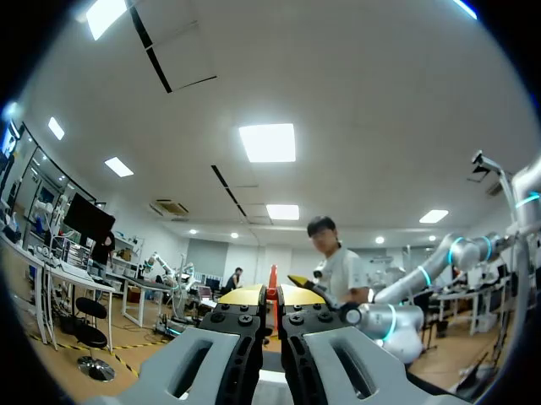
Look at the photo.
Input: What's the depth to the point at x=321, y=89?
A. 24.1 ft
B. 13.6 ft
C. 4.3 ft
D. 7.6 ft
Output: C
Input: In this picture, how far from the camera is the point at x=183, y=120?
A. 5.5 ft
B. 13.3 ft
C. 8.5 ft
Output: A
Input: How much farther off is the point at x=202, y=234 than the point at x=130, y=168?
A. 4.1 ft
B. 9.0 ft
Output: B
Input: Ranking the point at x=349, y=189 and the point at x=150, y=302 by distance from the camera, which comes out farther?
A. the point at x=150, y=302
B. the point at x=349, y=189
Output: A
